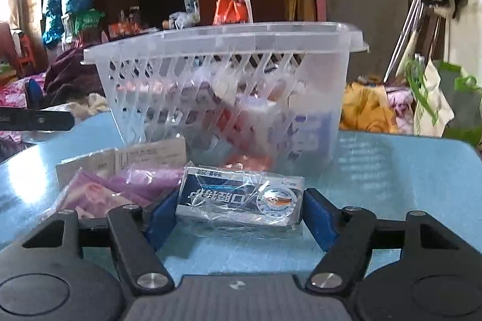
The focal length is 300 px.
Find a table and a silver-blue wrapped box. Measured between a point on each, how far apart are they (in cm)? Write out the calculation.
Table: at (404, 176), depth ≈ 24.4 cm
Silver-blue wrapped box: at (242, 199), depth ≈ 12.2 cm
Offset across the image ≈ 15.2 cm
Depth offset = 24.4 − 12.2 = 12.2 cm
Distance = √(offset across the image² + depth offset²) = √(15.2² + 12.2²) = 19.5 cm
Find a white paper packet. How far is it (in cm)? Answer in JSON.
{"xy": [142, 155], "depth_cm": 25.1}
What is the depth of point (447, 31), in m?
1.173
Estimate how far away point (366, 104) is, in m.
1.021
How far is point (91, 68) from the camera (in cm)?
129.1
